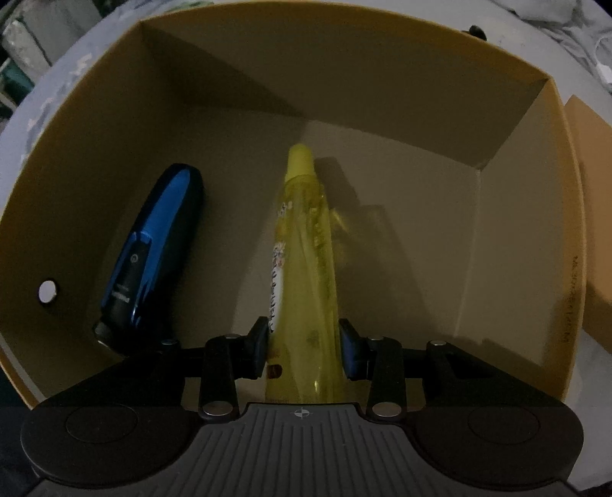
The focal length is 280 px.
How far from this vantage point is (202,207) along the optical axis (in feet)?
0.667

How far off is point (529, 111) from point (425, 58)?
0.072m

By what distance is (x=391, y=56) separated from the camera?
0.131 m

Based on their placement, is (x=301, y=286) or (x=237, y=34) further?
(x=237, y=34)

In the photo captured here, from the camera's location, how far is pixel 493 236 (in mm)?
152

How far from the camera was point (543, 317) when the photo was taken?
82mm

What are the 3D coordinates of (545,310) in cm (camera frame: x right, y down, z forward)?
(9.7, 2.1, 8.2)

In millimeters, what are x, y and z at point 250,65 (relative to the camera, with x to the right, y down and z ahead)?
(-37, -138, 172)

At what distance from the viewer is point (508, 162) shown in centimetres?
14.6

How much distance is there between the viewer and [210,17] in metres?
0.131

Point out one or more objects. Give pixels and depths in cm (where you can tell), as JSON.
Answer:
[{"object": "yellow bottle", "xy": [302, 260], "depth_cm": 11.8}, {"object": "brown cardboard box", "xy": [383, 50], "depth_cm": 12.9}, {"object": "box lid", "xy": [591, 214]}]

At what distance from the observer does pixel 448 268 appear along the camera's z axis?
176 mm

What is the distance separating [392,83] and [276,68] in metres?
0.080

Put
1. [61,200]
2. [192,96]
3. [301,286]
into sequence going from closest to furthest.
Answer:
[301,286]
[61,200]
[192,96]

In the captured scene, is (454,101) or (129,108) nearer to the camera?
(454,101)

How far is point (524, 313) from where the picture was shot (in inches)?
3.84

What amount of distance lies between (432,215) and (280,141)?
0.129m

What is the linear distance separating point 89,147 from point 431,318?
25.8 centimetres
